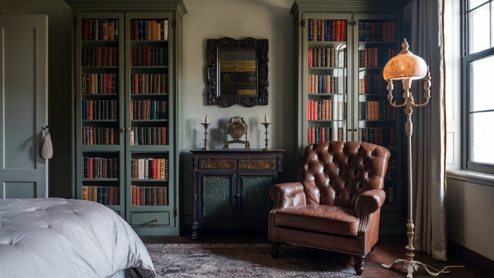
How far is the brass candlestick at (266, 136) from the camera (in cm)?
359.6
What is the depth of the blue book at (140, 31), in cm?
344.3
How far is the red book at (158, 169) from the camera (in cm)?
346.9
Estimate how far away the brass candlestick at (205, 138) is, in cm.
358.2
